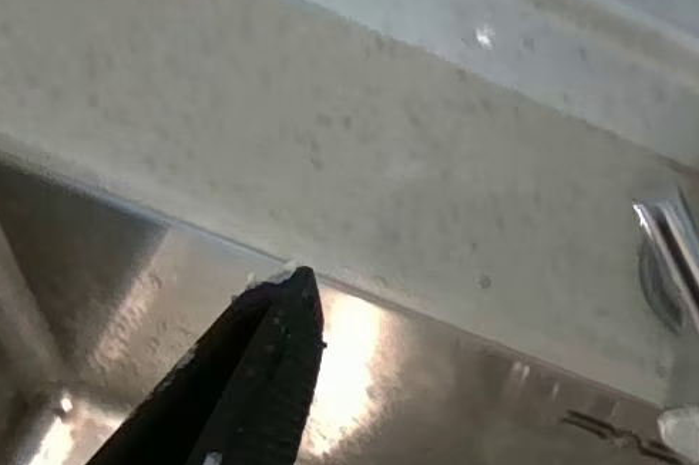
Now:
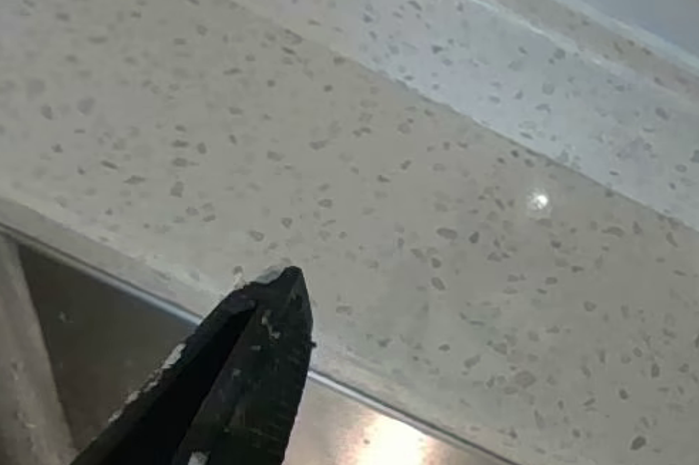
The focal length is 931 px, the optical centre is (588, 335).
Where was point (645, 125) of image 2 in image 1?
[482, 18]
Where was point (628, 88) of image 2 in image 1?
out of view
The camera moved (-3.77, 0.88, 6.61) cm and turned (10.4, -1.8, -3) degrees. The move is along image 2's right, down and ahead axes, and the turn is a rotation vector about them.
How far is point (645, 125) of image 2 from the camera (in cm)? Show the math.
Match in image 1: (482, 18)
Lens distortion: small
Corrected for the turn = (482, 18) rotated by (-10.4, 1.8, 3) degrees = (527, 194)
Disparity in x = 527 − 645 = -118 px
Pixels from centre = 527 − 588 = -61 px
Depth = (focal length × move right − pixels from centre × move ahead) / disparity = (931 × (-3.77) − (-61) × 6.61) / (-118) = (-3509.87 − (-403.21)) / (-118) = -3106.66 / (-118) = 26.3 cm
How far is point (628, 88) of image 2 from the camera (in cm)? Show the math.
Match in image 1: out of view, so can't triangulate
Depth ≈ 25.9 cm
